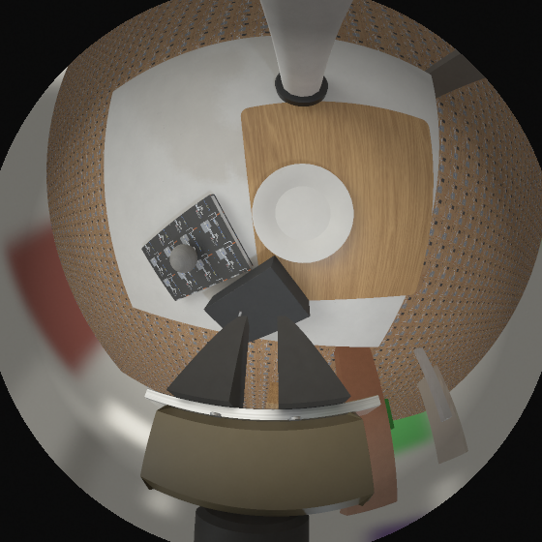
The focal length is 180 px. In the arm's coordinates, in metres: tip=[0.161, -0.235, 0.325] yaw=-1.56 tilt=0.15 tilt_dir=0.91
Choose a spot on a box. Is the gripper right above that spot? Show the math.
Box: at (260, 299)
Where the gripper would land: (285, 233)
Error right in the picture ≈ -0.042 m
Error up in the picture ≈ -0.112 m
Picture right, in the arm's axes = (cos(yaw), sin(yaw)) = (cos(-1.56), sin(-1.56)) = (0.011, -1.000)
Picture up, in the arm's axes = (-sin(yaw), cos(yaw)) = (1.000, 0.011)
Move = error right × picture right + error up × picture up = -0.042 × (0.011, -1.000) + (-0.112) × (1.000, 0.011) = (-0.112, 0.041) m
Target = tip + move = (0.161, -0.235) + (-0.112, 0.041) = (0.049, -0.194) m
Length of the move = √((-0.112)² + 0.041²) = 0.119 m
Lined up (within 0.02 m)? 0.119 ≥ 0.02, so no
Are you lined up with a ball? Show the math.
Ball: at (183, 258)
Where the gripper would land: (285, 233)
Error right in the picture ≈ -0.178 m
Error up in the picture ≈ -0.025 m
Picture right, in the arm's axes = (cos(yaw), sin(yaw)) = (cos(-1.56), sin(-1.56)) = (0.011, -1.000)
Picture up, in the arm's axes = (-sin(yaw), cos(yaw)) = (1.000, 0.011)
Move = error right × picture right + error up × picture up = -0.178 × (0.011, -1.000) + (-0.025) × (1.000, 0.011) = (-0.027, 0.178) m
Target = tip + move = (0.161, -0.235) + (-0.027, 0.178) = (0.134, -0.057) m
Length of the move = √((-0.027)² + 0.178²) = 0.180 m
Lined up (within 0.02 m)? 0.180 ≥ 0.02, so no
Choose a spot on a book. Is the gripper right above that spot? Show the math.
Book: at (208, 245)
Where the gripper would land: (285, 233)
Error right in the picture ≈ -0.148 m
Error up in the picture ≈ -0.017 m
Picture right, in the arm's axes = (cos(yaw), sin(yaw)) = (cos(-1.56), sin(-1.56)) = (0.011, -1.000)
Picture up, in the arm's axes = (-sin(yaw), cos(yaw)) = (1.000, 0.011)
Move = error right × picture right + error up × picture up = -0.148 × (0.011, -1.000) + (-0.017) × (1.000, 0.011) = (-0.019, 0.148) m
Target = tip + move = (0.161, -0.235) + (-0.019, 0.148) = (0.142, -0.087) m
Length of the move = √((-0.019)² + 0.148²) = 0.149 m
Lined up (within 0.02 m)? 0.149 ≥ 0.02, so no
